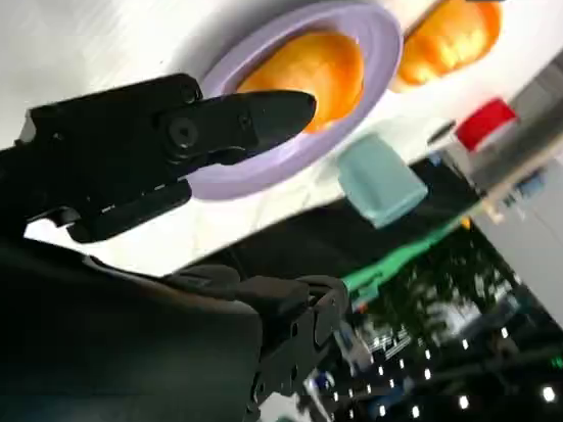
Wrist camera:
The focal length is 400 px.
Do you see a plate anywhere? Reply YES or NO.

YES

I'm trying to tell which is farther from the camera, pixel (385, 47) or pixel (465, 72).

In terms of distance to the camera, between pixel (385, 47) and pixel (465, 72) the larger belongs to pixel (465, 72).

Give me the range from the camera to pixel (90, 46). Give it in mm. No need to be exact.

Seen from the camera, pixel (90, 46) lies at a depth of 186 mm.

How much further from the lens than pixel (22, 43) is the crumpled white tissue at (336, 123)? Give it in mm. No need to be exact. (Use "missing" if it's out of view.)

missing

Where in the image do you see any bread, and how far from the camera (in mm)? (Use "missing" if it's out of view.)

(311, 71), 244 mm

